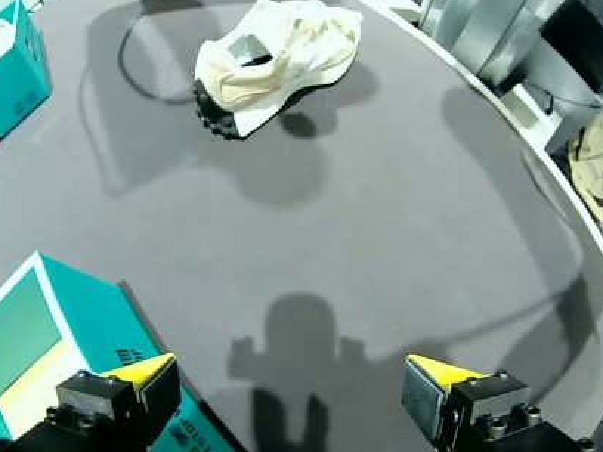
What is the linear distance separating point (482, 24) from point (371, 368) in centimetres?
81.9

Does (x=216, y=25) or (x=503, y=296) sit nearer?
(x=503, y=296)

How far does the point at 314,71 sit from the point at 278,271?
10.08 inches

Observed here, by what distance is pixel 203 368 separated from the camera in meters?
0.276

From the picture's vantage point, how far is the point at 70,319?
0.524ft

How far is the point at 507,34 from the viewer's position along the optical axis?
0.566 m

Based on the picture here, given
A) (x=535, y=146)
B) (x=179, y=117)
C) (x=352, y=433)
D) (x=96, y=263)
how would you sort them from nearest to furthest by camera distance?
1. (x=352, y=433)
2. (x=96, y=263)
3. (x=179, y=117)
4. (x=535, y=146)

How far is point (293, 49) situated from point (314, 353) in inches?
13.06

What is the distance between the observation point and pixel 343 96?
0.407 m

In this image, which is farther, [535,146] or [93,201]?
[535,146]

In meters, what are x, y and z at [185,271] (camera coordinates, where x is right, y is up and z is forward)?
(-0.121, -0.046, 0.309)

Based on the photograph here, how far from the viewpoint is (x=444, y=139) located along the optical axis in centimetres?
39.8

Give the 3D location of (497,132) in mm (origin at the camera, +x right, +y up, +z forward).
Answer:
(315, 159, 421)

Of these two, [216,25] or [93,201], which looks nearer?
[93,201]

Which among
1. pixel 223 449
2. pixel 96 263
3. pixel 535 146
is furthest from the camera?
pixel 535 146

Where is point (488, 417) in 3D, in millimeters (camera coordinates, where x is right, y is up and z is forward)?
(49, -49, 60)

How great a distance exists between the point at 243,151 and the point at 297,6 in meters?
0.194

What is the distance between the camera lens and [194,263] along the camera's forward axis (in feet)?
1.025

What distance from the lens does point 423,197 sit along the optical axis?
1.186 ft

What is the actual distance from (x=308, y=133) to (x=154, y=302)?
10.44 inches

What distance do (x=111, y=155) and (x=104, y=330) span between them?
248mm

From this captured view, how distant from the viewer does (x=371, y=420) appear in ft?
0.883

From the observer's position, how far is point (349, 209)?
0.347 meters
